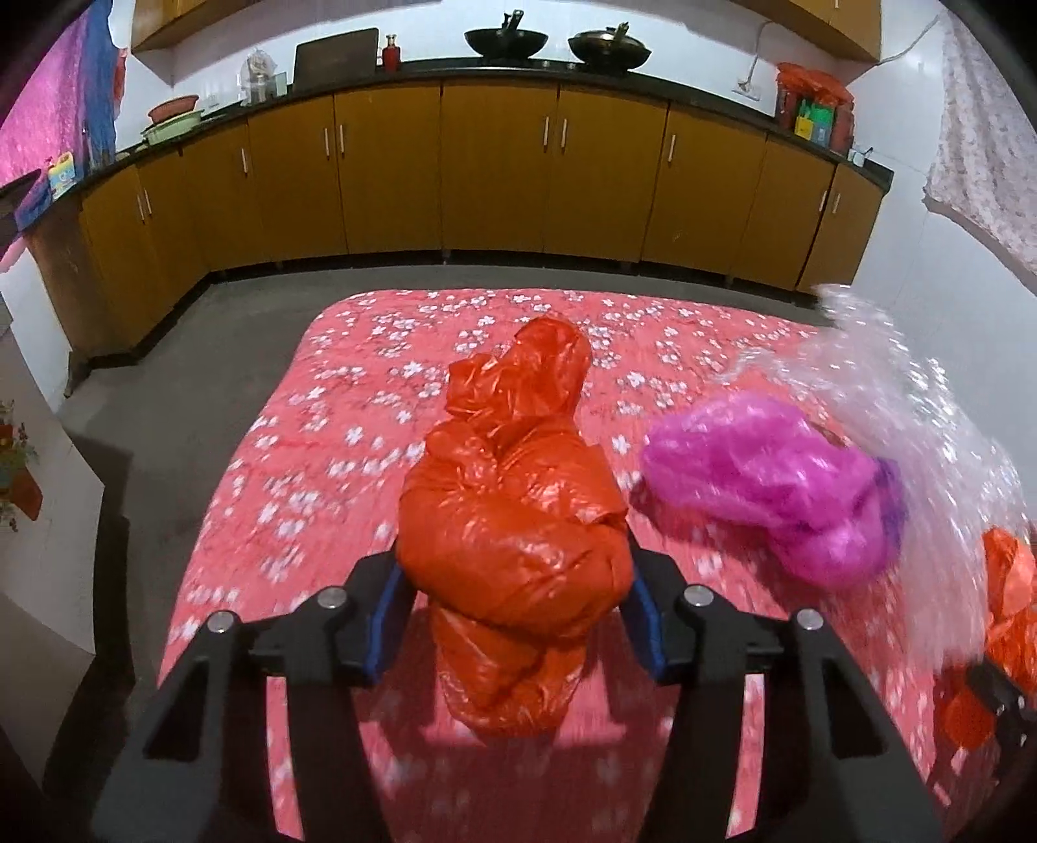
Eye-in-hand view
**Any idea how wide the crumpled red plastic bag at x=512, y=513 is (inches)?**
2.2

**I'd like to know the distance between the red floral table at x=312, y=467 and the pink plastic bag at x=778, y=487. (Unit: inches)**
7.8

